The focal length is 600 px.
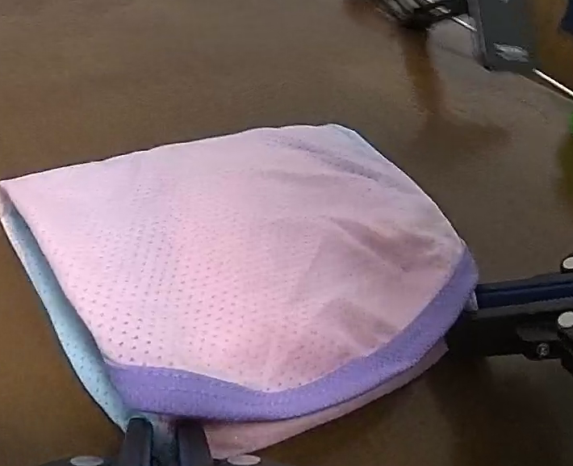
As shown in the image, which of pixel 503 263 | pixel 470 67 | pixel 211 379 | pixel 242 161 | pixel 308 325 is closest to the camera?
pixel 211 379

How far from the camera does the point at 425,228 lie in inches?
8.08

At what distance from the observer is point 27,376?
0.16 metres

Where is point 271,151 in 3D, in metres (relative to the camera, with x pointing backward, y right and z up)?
(-0.213, -0.005, 0.029)

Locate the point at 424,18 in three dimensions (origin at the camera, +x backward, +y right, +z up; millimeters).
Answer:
(-469, 119, 176)

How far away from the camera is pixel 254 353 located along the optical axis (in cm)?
14.7

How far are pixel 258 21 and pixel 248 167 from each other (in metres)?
0.25

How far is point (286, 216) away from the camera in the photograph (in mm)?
180

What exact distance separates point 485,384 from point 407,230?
6.2cm

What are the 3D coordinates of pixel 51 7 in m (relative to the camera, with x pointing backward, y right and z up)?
(-0.379, -0.157, 0.161)

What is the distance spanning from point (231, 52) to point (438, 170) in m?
0.15

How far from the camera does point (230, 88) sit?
324mm

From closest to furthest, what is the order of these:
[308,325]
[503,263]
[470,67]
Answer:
1. [308,325]
2. [503,263]
3. [470,67]

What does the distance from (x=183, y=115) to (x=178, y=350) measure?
178mm

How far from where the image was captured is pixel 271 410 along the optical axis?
0.14 metres

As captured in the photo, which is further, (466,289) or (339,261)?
(466,289)

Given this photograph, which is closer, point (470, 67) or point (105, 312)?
point (105, 312)

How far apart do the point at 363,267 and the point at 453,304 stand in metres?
0.04

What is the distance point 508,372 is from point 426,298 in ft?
0.17

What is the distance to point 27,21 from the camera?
1.168ft

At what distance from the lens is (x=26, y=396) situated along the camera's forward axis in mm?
158

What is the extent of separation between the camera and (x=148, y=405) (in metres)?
0.13

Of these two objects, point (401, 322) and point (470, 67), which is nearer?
point (401, 322)
